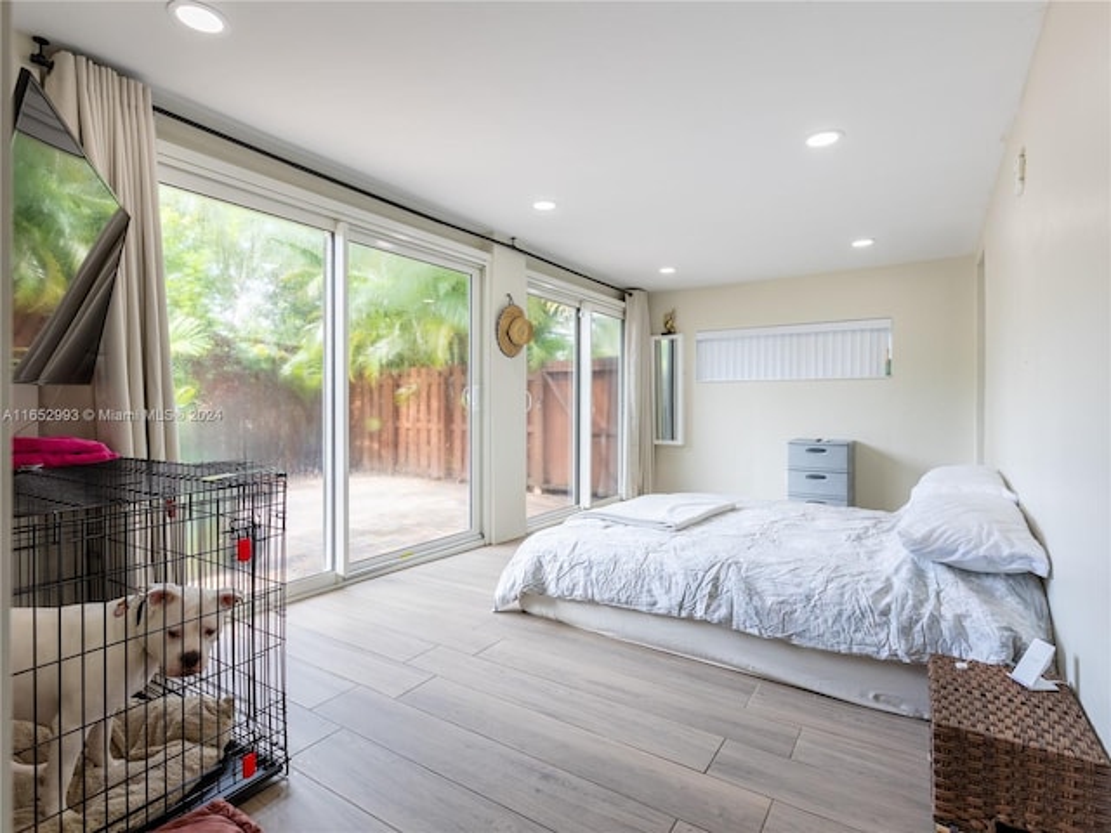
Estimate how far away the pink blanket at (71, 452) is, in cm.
182.7
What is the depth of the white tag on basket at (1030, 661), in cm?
159.6
